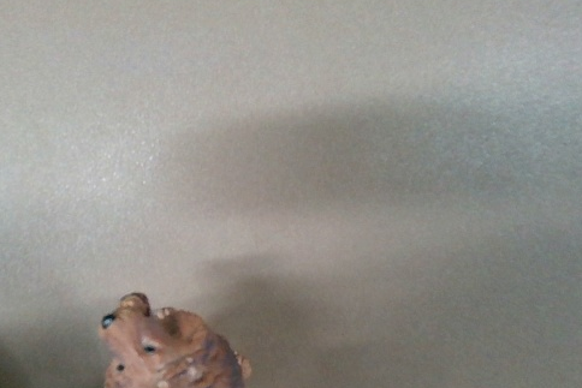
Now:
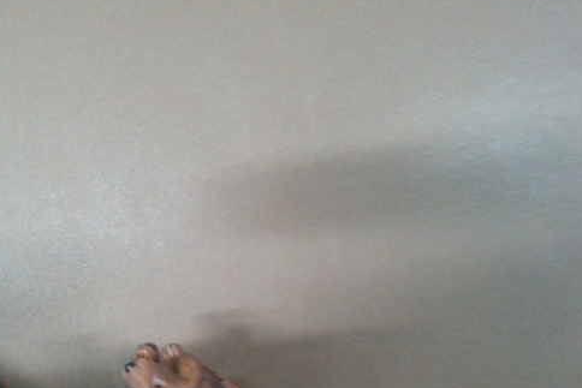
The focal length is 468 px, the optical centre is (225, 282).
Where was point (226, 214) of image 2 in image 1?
[243, 124]
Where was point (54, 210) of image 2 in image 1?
[16, 114]
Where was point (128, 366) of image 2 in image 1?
[106, 320]
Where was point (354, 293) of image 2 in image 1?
[403, 234]
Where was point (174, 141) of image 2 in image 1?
[177, 20]
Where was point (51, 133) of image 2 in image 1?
[9, 5]
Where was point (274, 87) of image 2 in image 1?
out of view
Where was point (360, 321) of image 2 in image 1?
[408, 270]
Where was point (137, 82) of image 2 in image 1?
out of view
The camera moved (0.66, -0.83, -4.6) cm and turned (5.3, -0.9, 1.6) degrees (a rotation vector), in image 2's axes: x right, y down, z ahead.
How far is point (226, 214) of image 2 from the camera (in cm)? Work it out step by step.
Match in image 1: (243, 124)
Lens distortion: small
Corrected for the turn = (243, 124) rotated by (-5.3, 0.9, -1.6) degrees = (246, 170)
Shift in y = 170 - 214 = -44 px
Pixels from centre = 170 - 282 = -112 px
Depth = (focal length * move down - pixels from centre * move ahead) / shift = (468 * (-0.83) - (-112) * (-4.6)) / (-44) = (-388.44 - 515.2) / (-44) = -903.64 / (-44) = 20.5 cm
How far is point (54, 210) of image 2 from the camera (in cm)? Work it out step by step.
Match in image 1: (16, 114)
Lens distortion: small
Corrected for the turn = (16, 114) rotated by (-5.3, 0.9, -1.6) degrees = (26, 168)
Shift in y = 168 - 210 = -42 px
Pixels from centre = 168 - 282 = -114 px
Depth = (focal length * move down - pixels from centre * move ahead) / shift = (468 * (-0.83) - (-114) * (-4.6)) / (-42) = (-388.44 - 524.4) / (-42) = -912.84 / (-42) = 21.7 cm
